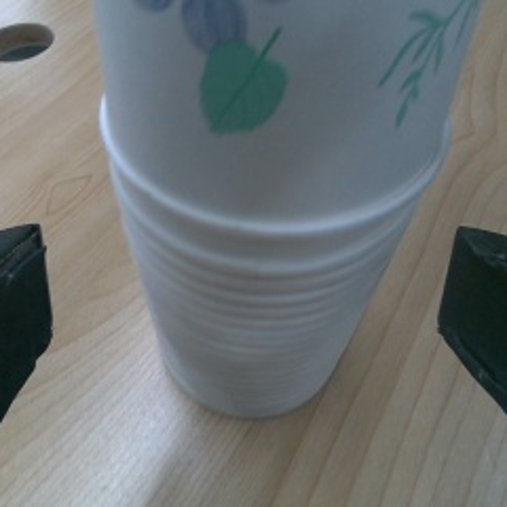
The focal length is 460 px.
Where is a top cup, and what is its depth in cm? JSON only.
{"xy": [277, 98], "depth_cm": 6.2}
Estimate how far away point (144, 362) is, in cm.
17.9
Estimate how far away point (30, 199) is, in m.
0.23
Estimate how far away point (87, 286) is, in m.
0.20
